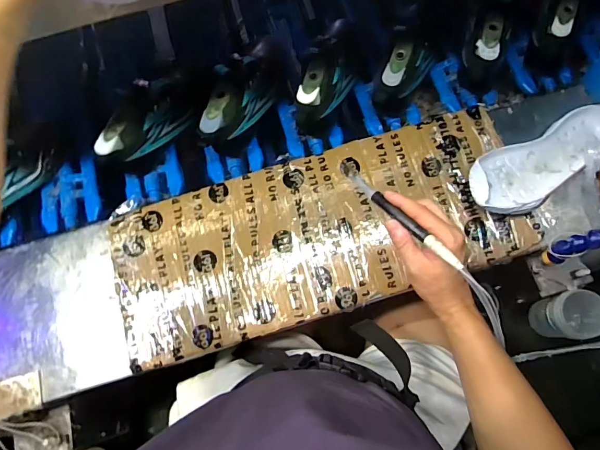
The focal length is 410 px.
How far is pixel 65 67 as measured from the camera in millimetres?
735

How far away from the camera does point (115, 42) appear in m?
0.757

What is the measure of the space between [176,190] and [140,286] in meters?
0.169

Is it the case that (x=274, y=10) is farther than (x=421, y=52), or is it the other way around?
(x=274, y=10)

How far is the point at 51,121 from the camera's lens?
74.8 centimetres

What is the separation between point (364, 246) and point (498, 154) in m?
0.245

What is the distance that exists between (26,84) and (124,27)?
18.7 cm

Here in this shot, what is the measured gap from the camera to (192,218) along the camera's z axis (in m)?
0.633

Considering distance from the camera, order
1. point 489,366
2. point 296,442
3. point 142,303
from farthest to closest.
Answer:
1. point 142,303
2. point 489,366
3. point 296,442

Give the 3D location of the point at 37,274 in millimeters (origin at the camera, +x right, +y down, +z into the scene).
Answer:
(-390, 74, 648)

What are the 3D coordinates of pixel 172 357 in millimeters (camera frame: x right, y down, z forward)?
(-175, 183, 585)

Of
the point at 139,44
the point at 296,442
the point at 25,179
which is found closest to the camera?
the point at 296,442

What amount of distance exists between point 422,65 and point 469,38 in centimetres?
8.6

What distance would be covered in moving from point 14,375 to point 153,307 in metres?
0.209

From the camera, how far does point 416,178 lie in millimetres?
621

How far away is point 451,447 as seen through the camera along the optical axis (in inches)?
20.34

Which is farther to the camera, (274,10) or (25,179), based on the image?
(274,10)

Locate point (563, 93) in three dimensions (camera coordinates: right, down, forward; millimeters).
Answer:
(428, -214, 644)

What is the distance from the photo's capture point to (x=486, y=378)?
430mm

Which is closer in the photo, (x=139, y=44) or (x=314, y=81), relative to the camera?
(x=314, y=81)

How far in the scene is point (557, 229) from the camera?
586 millimetres

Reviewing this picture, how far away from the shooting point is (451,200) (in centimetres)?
60.8

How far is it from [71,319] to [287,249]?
32.5 cm
